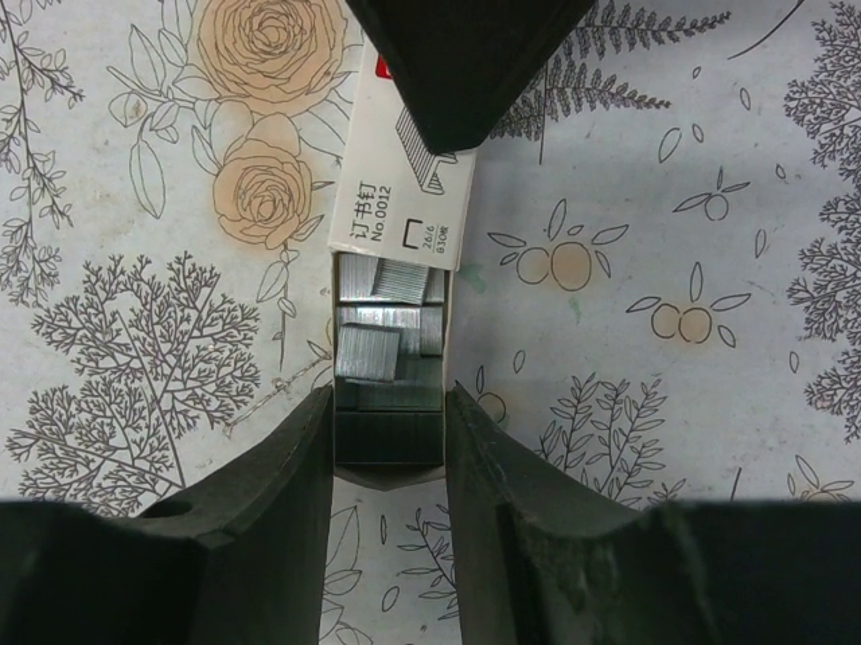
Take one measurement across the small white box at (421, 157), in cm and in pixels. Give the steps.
True size ≈ 3.0 cm
Opposite edges: (346, 144), (472, 167)
Size in the image = √((472 - 346)² + (167 - 144)²) = 128 px
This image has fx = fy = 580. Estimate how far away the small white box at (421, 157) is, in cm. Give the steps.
Distance = focal length · true size / size in the image = 580 · 3.0 / 128 = 13.6 cm
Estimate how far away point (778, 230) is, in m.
0.153
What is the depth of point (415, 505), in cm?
15.4
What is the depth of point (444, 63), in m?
0.108
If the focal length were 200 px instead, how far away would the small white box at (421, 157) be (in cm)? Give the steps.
Distance = focal length · true size / size in the image = 200 · 3.0 / 128 = 4.7 cm
